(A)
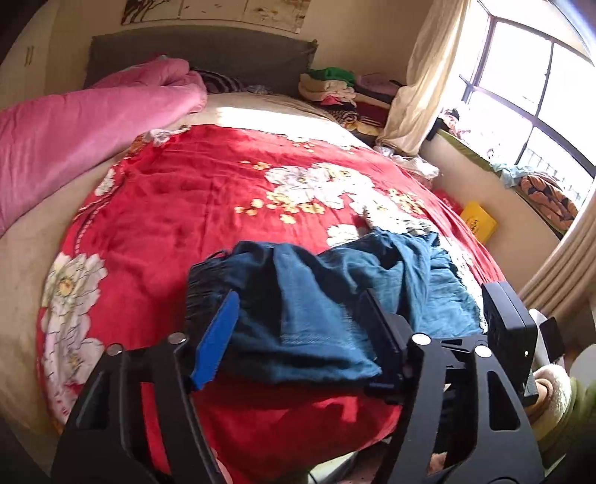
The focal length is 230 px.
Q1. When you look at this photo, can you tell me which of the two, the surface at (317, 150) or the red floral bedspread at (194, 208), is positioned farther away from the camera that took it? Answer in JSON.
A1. {"value": "surface at (317, 150)"}

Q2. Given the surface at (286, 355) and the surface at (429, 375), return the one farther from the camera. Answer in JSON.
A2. {"value": "surface at (286, 355)"}

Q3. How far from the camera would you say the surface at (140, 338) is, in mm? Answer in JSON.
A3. {"value_mm": 164}

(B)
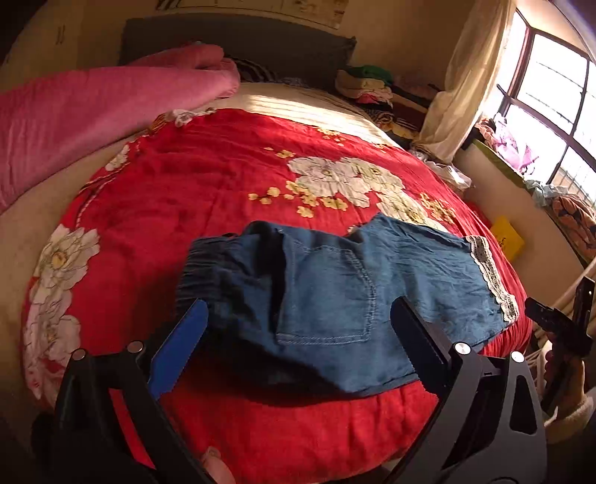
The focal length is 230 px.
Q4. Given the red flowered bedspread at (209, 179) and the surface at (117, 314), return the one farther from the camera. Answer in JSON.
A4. {"value": "red flowered bedspread at (209, 179)"}

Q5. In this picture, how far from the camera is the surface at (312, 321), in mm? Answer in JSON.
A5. {"value_mm": 165}

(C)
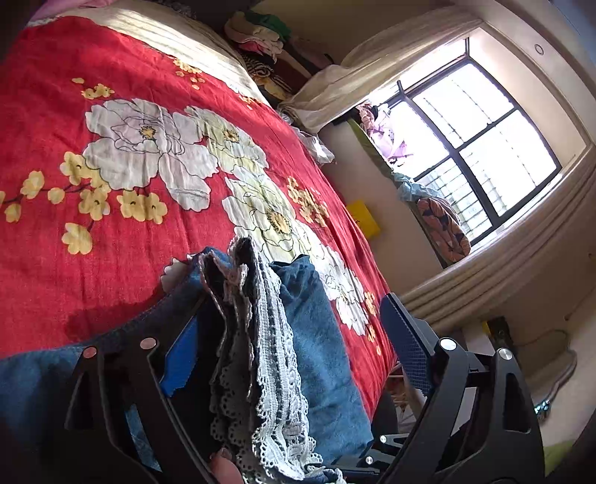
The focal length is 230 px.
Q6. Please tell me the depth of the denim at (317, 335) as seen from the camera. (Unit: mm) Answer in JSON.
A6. {"value_mm": 195}

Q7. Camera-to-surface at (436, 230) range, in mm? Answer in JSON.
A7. {"value_mm": 1443}

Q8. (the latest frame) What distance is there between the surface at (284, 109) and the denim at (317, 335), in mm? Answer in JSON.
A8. {"value_mm": 1676}

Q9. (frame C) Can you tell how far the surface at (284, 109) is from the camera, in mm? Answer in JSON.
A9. {"value_mm": 1507}

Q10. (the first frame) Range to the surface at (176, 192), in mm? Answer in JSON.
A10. {"value_mm": 332}

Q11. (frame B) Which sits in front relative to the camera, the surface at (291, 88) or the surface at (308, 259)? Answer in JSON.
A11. {"value": "surface at (308, 259)"}

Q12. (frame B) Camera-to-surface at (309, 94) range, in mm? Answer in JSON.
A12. {"value_mm": 1300}

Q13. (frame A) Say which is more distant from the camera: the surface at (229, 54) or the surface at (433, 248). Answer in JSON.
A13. {"value": "surface at (229, 54)"}

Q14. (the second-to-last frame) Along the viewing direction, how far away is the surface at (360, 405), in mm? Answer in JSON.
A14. {"value_mm": 158}

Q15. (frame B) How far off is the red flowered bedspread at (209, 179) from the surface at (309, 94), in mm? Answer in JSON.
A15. {"value_mm": 1321}

